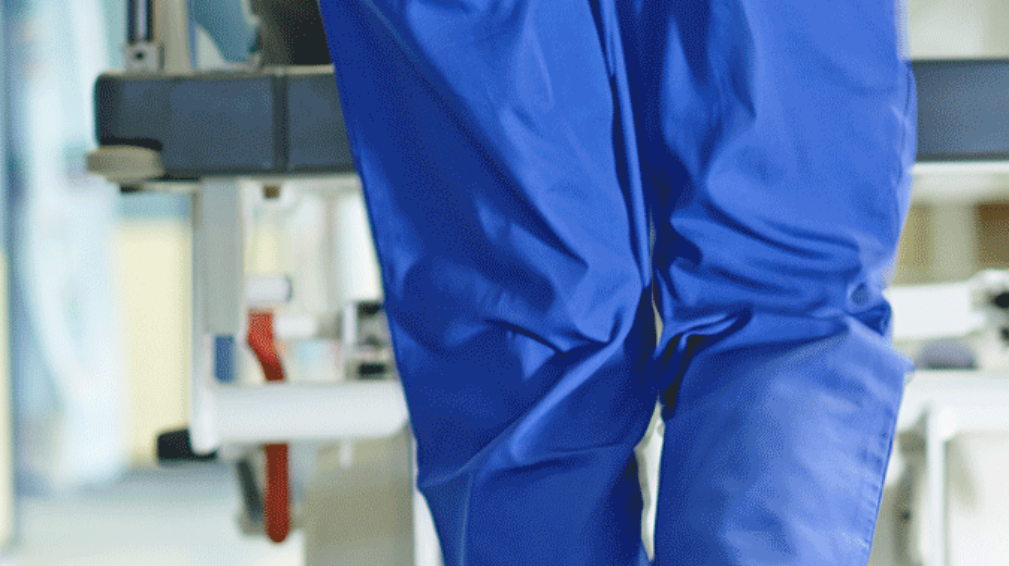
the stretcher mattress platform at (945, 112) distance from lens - 276.9 cm.
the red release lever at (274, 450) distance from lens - 303.5 cm.
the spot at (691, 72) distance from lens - 242.8 cm.
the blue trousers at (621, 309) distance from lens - 249.7 cm.
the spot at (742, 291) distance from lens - 244.5 cm.
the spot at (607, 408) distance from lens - 251.2 cm.
